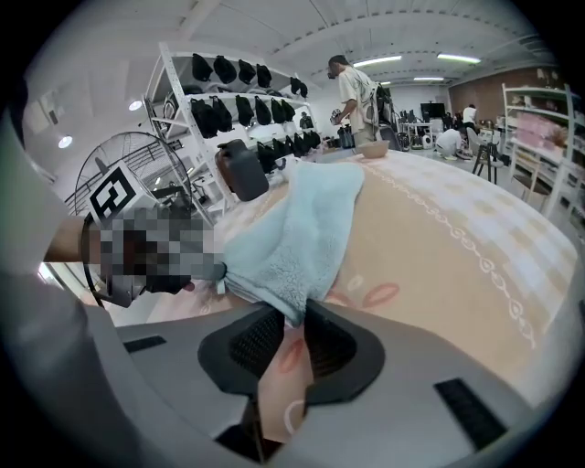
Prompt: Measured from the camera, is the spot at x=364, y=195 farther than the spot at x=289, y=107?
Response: no

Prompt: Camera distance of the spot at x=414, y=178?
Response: approximately 228mm

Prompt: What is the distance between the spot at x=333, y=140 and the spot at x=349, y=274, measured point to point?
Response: approximately 2151mm

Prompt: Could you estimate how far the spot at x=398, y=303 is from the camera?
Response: approximately 87mm

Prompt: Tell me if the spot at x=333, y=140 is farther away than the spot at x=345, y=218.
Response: yes

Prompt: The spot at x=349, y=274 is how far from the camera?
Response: approximately 125mm

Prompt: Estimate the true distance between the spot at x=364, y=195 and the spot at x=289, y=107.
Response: approximately 1639mm

